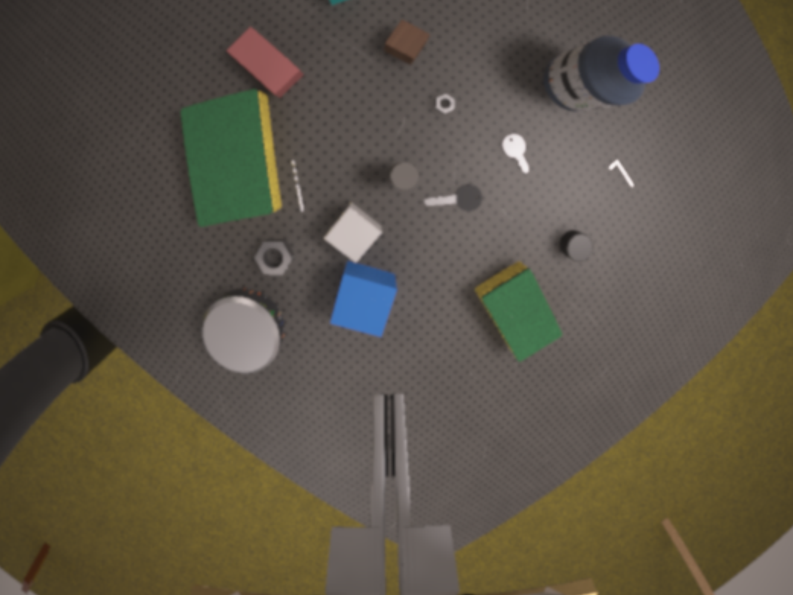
| fingertip-to-key at column 460, row 198 lateral offset | Right 7 centimeters. |
| end effector tip to the sponge at column 519, row 311 distance | 26 centimeters. |
| the cube at column 364, row 299 camera depth | 36 centimeters. |
| left or right from the jaws to the can at column 242, row 330 | Left. |
| point column 198, row 125 offset from the jaw tips along pointing direction | 21 centimeters. |
| the cylinder at column 404, row 175 left-right relation to gripper | Right. |
| Cam-frame fingertip up/down to face the drill bit | Up. |
